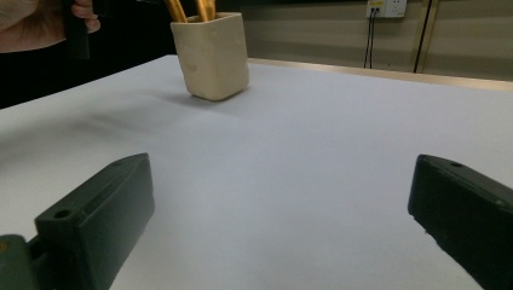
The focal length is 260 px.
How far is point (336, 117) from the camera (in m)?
0.308
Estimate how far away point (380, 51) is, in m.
1.350
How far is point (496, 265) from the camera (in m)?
0.061
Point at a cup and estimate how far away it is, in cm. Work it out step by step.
Location: (211, 54)
Opposite edges: (205, 22), (223, 98)
Span in pixels = sqrt((223 - 205)^2 + (98 - 22)^2) = 78 px
True span: about 10.2 cm
Distance = focal length * true span / span in pixels = 260 * 10.2 / 78 = 34.0 cm
